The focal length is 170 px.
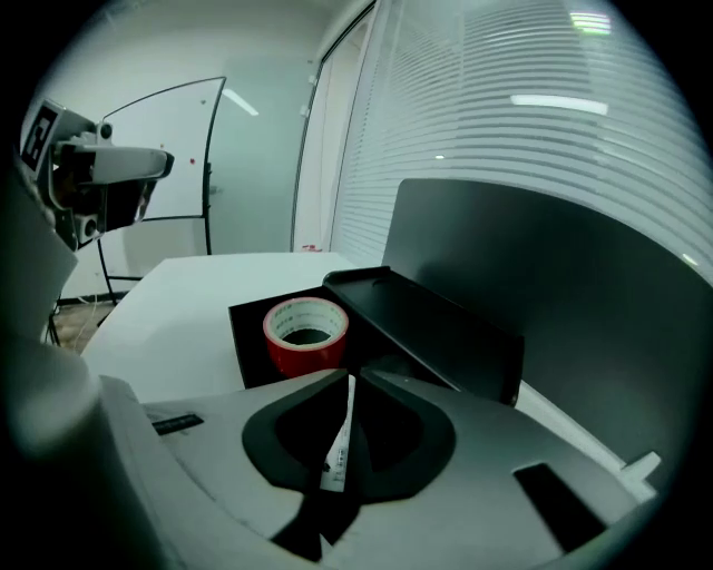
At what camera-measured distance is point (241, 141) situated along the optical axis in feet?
3.096

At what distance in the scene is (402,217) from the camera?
1.077ft

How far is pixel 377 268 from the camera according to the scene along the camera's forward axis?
0.944ft

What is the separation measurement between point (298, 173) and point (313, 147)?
10.25 inches

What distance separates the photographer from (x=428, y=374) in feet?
0.391

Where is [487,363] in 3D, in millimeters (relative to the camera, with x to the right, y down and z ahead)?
(121, 74, 123)

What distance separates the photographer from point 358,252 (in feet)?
1.818

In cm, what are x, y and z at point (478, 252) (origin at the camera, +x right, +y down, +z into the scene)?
(17.9, -4.5, 21.2)

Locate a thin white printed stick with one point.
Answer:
(338, 445)

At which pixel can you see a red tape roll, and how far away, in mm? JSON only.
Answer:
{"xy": [305, 333], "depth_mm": 214}

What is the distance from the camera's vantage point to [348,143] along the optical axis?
21.37 inches

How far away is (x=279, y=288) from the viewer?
1.094 ft

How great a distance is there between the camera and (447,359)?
0.423 ft

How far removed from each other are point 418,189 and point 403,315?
247 mm

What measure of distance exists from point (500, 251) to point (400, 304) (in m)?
0.158

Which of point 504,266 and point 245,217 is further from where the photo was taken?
point 245,217

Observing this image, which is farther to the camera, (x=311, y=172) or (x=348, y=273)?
(x=311, y=172)

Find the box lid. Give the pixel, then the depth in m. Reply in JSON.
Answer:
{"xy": [435, 330], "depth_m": 0.166}

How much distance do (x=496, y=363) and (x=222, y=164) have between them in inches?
70.44

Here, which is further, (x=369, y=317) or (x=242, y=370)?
(x=369, y=317)
